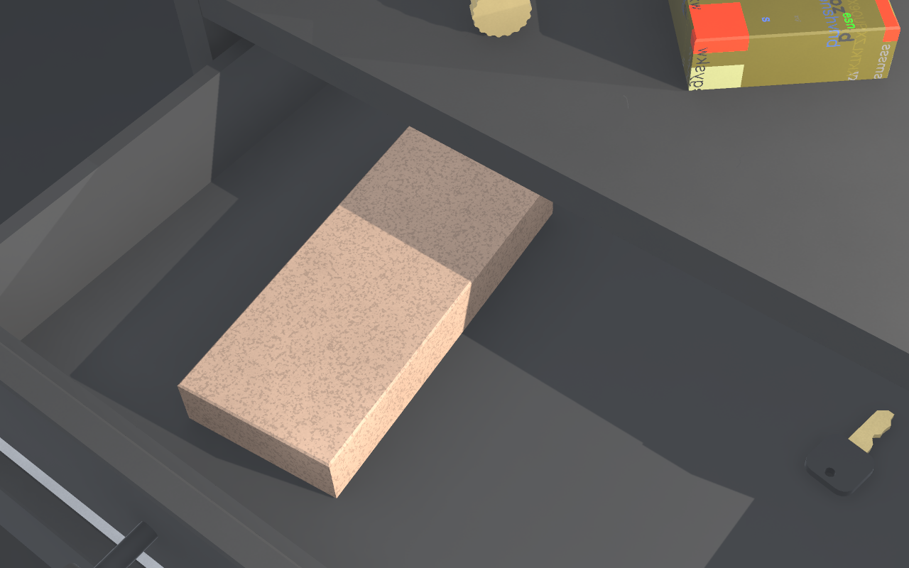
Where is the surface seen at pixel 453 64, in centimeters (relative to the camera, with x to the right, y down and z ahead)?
(0.0, -8.7, 52.0)

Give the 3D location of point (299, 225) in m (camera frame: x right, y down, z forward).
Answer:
(-0.069, -0.026, 0.583)

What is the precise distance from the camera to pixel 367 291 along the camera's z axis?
527 mm

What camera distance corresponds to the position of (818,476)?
488 mm

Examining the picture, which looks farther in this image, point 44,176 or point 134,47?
point 134,47

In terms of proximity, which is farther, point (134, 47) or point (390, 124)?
point (134, 47)

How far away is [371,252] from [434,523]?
0.118 meters

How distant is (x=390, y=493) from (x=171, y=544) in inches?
3.44

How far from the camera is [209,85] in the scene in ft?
1.871

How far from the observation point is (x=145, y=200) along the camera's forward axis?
57.2cm

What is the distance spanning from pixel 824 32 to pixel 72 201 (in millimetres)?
303

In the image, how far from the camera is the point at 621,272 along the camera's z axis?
558 mm

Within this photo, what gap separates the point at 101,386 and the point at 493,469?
164 millimetres

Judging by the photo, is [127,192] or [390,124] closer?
[127,192]

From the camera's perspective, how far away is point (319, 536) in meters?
0.485

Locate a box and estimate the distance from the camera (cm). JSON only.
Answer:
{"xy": [363, 312], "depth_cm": 52.0}

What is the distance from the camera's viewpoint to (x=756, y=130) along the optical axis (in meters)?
0.489

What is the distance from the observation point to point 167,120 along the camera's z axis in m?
0.559
